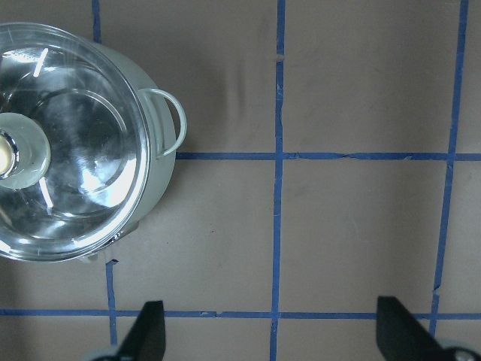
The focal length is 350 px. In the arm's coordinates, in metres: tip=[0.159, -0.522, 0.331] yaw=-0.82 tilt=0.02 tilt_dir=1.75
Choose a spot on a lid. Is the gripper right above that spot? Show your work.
Lid: at (75, 144)
Spot straight below the gripper: (255, 197)
Gap right in the image ≈ -0.231 m
Gap up in the image ≈ 0.080 m
Image right, in the arm's axes = (cos(yaw), sin(yaw)) = (cos(-0.82), sin(-0.82)) = (0.682, -0.731)
Image up, in the arm's axes = (-sin(yaw), cos(yaw)) = (0.731, 0.682)
Move = gap right × image right + gap up × image up = -0.231 × (0.682, -0.731) + 0.080 × (0.731, 0.682) = (-0.099, 0.223) m
Goal = tip + move = (0.159, -0.522) + (-0.099, 0.223) = (0.060, -0.299) m
Length of the move = √((-0.099)² + 0.223²) = 0.244 m
Lined up (within 0.02 m)? 0.244 ≥ 0.02, so no
